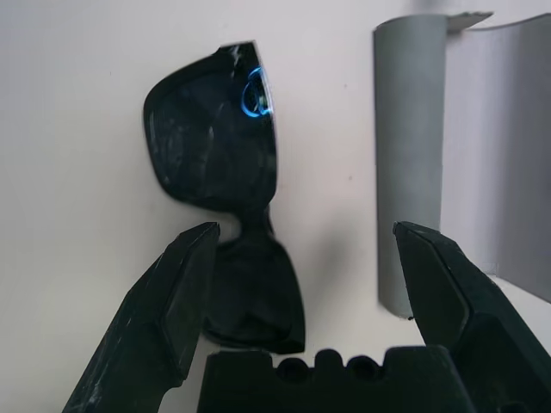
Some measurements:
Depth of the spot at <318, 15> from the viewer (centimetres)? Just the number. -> 15.4
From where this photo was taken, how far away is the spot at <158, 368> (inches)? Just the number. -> 3.1
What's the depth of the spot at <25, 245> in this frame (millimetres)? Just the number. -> 134
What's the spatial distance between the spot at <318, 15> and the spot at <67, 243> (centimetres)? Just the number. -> 14.8
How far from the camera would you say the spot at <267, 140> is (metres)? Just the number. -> 0.143
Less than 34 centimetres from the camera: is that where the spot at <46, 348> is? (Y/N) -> Y.
